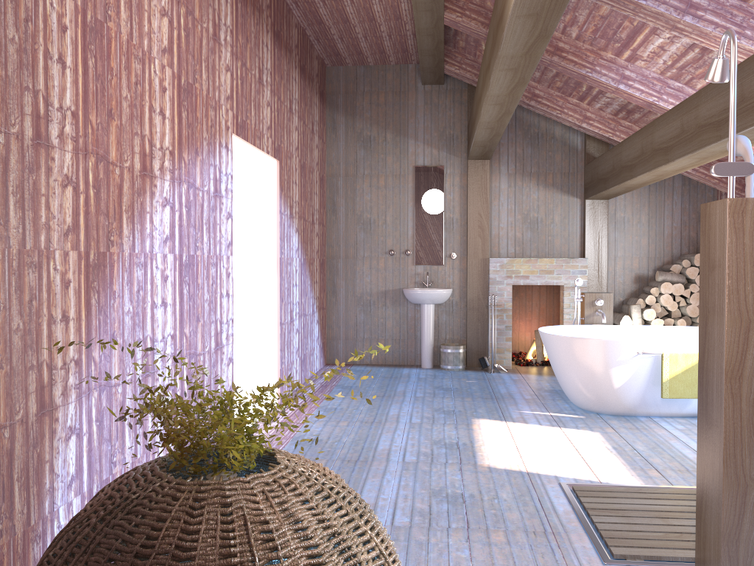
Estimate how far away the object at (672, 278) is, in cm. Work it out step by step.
Edges: (655, 275), (686, 279)
Physical span ≈ 35.2 cm
Apparent span = √((686 - 655)² + (279 - 275)²) = 31 px
Focal length ≈ 650 px
Depth = focal length · physical span / apparent span = 650 · 35.2 / 31 = 738.1 cm
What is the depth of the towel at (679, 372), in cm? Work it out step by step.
Edges: (679, 353), (679, 398)
Physical span ≈ 34.9 cm
Apparent span = 398 - 353 = 45 px
Depth = focal length · physical span / apparent span = 650 · 34.9 / 45 = 504.1 cm
